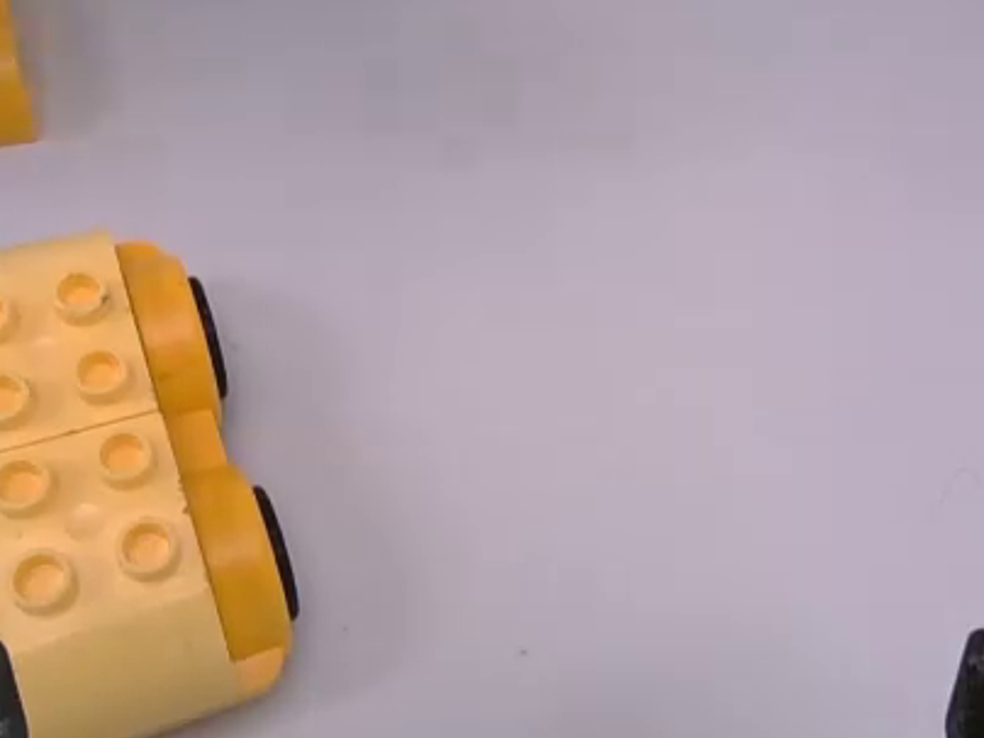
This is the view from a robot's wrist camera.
Left or right: where is the orange chassis near x=200, y=446 relative to the jaws?
Answer: left
Along the gripper's pointing direction, how far is the fingertip plane from the orange chassis near x=200, y=446, in metres?
Answer: 0.081
